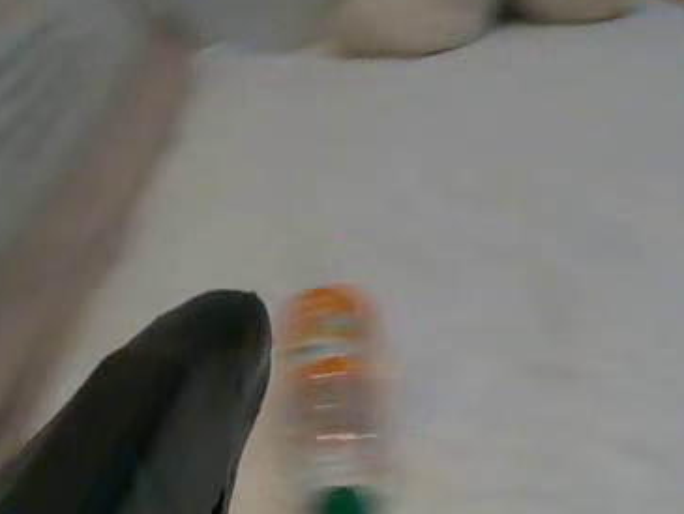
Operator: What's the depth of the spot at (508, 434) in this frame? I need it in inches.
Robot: ~16.1 inches
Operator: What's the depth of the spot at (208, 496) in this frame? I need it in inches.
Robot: ~3.3 inches
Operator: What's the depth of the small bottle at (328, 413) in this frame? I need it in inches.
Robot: ~15.8 inches
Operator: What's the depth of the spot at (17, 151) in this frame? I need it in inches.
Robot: ~25.6 inches
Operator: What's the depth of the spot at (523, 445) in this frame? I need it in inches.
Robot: ~15.8 inches
